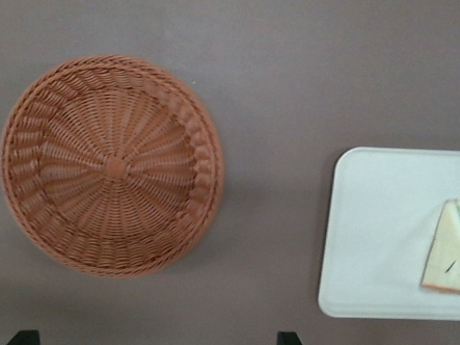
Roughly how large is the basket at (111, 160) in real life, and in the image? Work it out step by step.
Real size ≈ 29.1 cm
Edges: (0, 166), (222, 166)
Size in the image = 222 − 0 = 222 px
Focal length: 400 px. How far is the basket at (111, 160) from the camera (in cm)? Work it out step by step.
Distance = focal length × real size ÷ size in the image = 400 × 29.1 ÷ 222 = 52.4 cm
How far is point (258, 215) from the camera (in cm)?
60.3
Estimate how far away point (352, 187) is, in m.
0.590
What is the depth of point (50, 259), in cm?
61.8
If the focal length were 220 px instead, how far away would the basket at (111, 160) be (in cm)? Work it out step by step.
Distance = focal length × real size ÷ size in the image = 220 × 29.1 ÷ 222 = 28.8 cm
